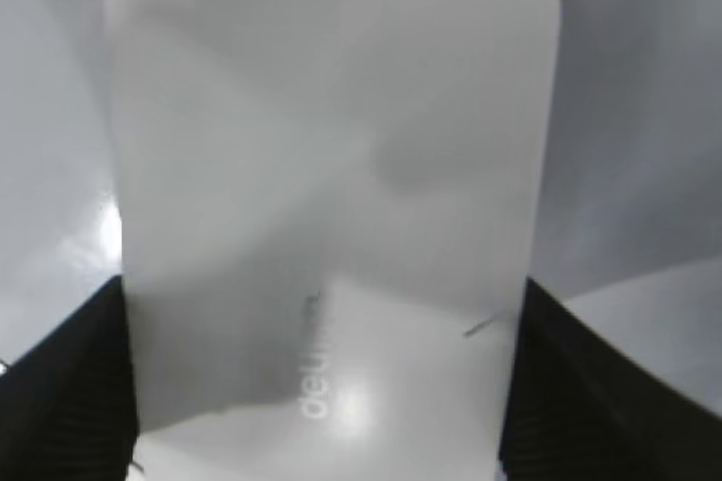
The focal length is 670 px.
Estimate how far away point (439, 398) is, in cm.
10.6
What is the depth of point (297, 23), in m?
0.090
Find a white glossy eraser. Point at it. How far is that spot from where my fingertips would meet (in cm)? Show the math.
Where the fingertips would meet: at (315, 315), depth ≈ 12.1 cm
White glossy eraser: at (332, 75), depth ≈ 9.1 cm
Forward = object depth - fingertip depth = 9.1 - 12.1 = -3.0 cm
Right of the fingertips ≈ 0.3 cm
Down from the fingertips ≈ -3.9 cm
Distance = √(forward² + right² + down²) = √((-3.0)² + 0.3² + (-3.9)²) = 4.9 cm
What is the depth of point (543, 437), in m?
0.093
